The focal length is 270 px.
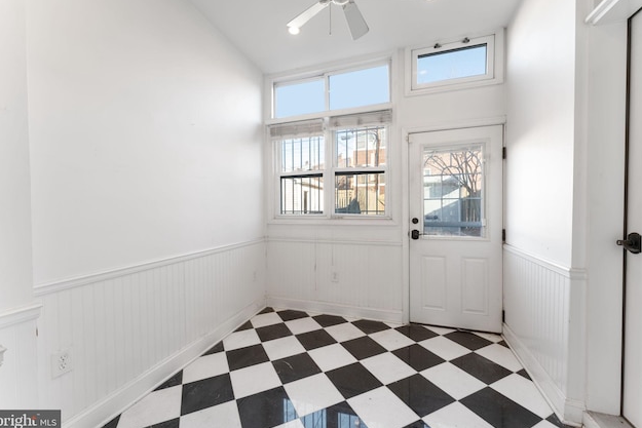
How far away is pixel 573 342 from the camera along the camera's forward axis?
157 cm

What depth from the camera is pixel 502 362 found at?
216cm

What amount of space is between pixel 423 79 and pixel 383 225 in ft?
5.20

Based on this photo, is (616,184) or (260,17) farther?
(260,17)

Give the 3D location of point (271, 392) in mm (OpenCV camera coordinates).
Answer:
(-335, 1206, 1820)

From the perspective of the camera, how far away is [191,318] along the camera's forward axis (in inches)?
88.8

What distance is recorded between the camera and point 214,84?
2497 millimetres

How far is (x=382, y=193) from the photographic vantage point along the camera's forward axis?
9.86ft

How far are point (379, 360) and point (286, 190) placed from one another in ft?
6.99

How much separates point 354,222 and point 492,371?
1747 mm

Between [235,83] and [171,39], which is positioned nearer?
[171,39]

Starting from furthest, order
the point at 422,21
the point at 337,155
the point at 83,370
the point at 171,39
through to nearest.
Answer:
1. the point at 337,155
2. the point at 422,21
3. the point at 171,39
4. the point at 83,370

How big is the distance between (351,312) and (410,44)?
2947 millimetres

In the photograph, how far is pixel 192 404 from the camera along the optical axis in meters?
1.70

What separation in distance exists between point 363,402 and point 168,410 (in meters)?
1.21

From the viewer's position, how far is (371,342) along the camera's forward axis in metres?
2.51

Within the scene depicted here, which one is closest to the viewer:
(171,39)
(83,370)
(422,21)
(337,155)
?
(83,370)

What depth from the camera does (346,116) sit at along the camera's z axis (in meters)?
3.03

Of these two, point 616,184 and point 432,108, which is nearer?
point 616,184

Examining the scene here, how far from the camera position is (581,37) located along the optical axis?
1511mm

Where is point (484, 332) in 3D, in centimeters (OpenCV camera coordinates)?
(161, 117, 268)

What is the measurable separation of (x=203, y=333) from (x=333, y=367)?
1.18 m

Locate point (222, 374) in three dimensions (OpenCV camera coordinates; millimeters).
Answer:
(-747, 1209, 2032)
